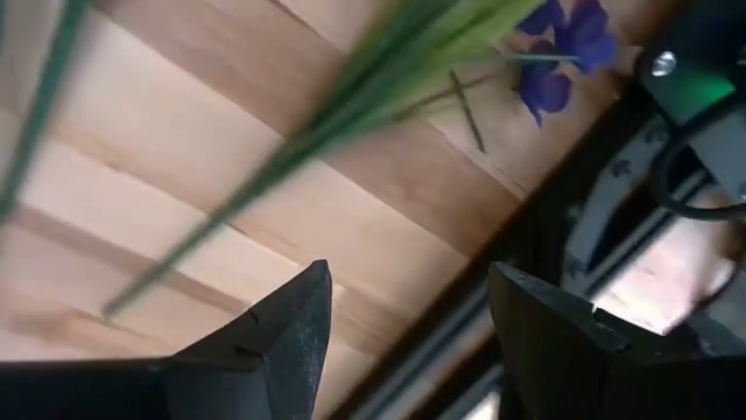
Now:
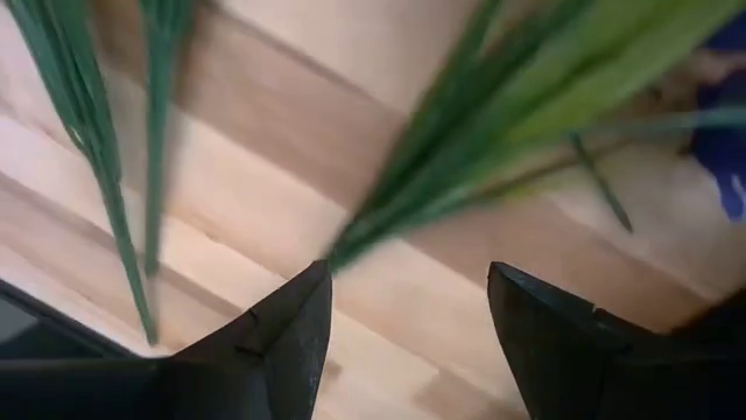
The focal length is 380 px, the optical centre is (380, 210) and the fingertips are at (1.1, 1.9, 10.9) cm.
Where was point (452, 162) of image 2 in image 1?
[378, 88]
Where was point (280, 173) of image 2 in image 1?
[212, 94]
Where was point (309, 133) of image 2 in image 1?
[250, 55]
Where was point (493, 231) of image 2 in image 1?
[395, 152]
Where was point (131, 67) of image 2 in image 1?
out of view
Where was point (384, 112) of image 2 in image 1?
[322, 42]
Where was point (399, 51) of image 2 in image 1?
out of view
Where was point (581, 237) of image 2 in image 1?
[454, 156]
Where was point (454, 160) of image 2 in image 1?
[380, 86]
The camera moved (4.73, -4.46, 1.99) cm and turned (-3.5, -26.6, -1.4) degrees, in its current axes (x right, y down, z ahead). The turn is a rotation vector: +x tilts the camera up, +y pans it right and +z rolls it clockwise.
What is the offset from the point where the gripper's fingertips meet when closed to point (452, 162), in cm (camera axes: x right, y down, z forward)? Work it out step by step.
In image 1: (378, 88)
Lens distortion: small
With the camera's turn undone = (378, 88) rotated by (3.5, 26.6, 1.4) degrees = (574, 47)
Shift in x = 574 - 452 = 122 px
Pixels from centre = 574 - 380 = 194 px
Depth = (focal length * move right - pixels from centre * move ahead) / shift = (380 * 4.73 - 194 * 1.99) / 122 = (1797.4 - 386.06) / 122 = 1411.34 / 122 = 11.6 cm
Right of the camera = (x - centre x) * depth / focal length = (452 - 380) * 11.6 / 380 = 2.2 cm
Down from the camera = (y - centre y) * depth / focal length = (162 - 210) * 11.6 / 380 = -1.5 cm
Offset = (right, down, depth) - fingertips = (2.2, -1.5, 11.6) - (1.1, 1.9, 10.9) = (1.1, -3.4, 0.7) cm
Between the fingers? no
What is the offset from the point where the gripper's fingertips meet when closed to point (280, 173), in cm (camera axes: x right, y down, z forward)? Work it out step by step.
In image 1: (212, 94)
Lens distortion: small
With the camera's turn undone = (212, 94) rotated by (3.5, 26.6, 1.4) degrees = (400, 77)
Shift in x = 400 - 280 = 120 px
Pixels from centre = 400 - 380 = 20 px
Depth = (focal length * move right - pixels from centre * move ahead) / shift = (380 * 4.73 - 20 * 1.99) / 120 = (1797.4 - 39.8) / 120 = 1757.6 / 120 = 14.6 cm
Right of the camera = (x - centre x) * depth / focal length = (280 - 380) * 14.6 / 380 = -3.8 cm
Down from the camera = (y - centre y) * depth / focal length = (173 - 210) * 14.6 / 380 = -1.4 cm
Offset = (right, down, depth) - fingertips = (-3.8, -1.4, 14.6) - (1.1, 1.9, 10.9) = (-4.9, -3.3, 3.7) cm
Between the fingers? no
